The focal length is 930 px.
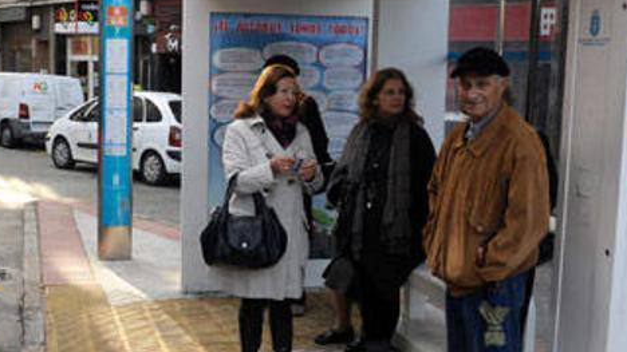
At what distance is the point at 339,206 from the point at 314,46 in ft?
7.70

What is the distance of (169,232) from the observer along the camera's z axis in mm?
10742

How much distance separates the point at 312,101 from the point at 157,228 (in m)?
5.44

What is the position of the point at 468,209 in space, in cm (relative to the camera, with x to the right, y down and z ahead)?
(60, 13, 370)

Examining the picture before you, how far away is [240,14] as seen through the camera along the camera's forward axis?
22.9 ft

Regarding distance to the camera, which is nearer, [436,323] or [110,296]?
[436,323]

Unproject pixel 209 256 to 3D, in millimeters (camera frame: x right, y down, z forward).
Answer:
(-526, 407, 4669)

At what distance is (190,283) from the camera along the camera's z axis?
24.1ft

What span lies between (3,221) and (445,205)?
30.4ft

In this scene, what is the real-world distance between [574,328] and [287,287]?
1.51 metres

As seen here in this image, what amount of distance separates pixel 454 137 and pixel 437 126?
277 centimetres

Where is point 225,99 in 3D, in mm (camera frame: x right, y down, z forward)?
(-673, -585, 7092)

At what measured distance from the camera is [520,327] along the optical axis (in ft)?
12.6

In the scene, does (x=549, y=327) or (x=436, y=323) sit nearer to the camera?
(x=549, y=327)

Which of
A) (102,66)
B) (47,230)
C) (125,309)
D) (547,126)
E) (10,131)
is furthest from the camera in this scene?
(10,131)

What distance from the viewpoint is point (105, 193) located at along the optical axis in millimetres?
8675

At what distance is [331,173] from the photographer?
5274 mm

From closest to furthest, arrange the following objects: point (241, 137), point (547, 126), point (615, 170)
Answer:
point (615, 170) < point (241, 137) < point (547, 126)

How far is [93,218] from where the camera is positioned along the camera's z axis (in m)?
11.7

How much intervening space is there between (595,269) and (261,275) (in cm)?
171

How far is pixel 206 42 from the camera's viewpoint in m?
6.97

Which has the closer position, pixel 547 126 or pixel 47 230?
pixel 547 126

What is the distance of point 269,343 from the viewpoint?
20.0 feet
